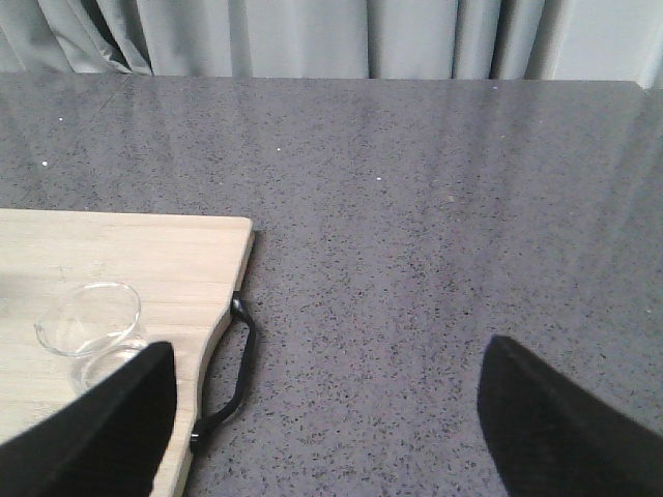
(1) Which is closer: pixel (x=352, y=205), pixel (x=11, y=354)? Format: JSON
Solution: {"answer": "pixel (x=11, y=354)"}
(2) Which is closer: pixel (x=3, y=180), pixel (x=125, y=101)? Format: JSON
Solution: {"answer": "pixel (x=3, y=180)"}
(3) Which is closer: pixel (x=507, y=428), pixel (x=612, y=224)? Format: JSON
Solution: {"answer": "pixel (x=507, y=428)"}
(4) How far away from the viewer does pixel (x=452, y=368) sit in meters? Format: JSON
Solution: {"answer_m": 0.328}
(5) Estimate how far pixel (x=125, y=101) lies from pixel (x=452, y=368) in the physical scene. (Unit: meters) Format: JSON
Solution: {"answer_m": 0.516}
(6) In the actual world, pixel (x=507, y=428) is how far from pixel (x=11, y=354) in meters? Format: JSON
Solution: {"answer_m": 0.318}
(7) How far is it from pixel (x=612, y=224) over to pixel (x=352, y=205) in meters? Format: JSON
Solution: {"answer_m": 0.226}
